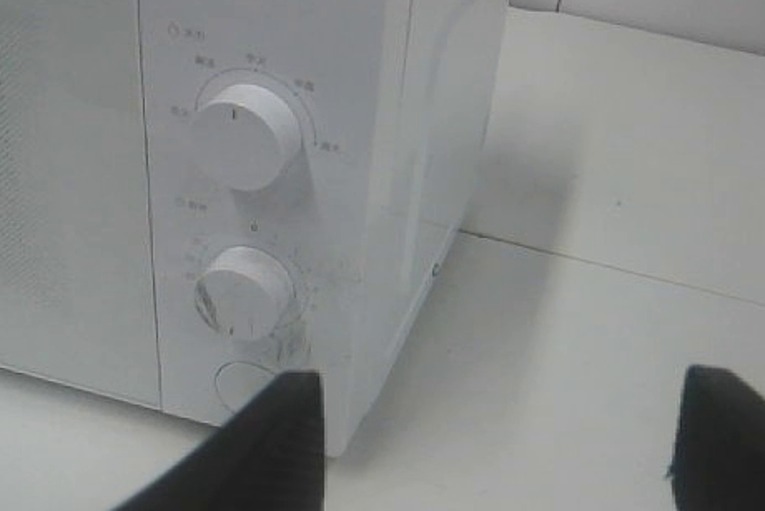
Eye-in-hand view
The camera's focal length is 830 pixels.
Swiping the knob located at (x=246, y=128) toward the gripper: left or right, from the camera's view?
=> Right
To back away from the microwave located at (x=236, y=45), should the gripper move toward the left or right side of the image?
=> Right
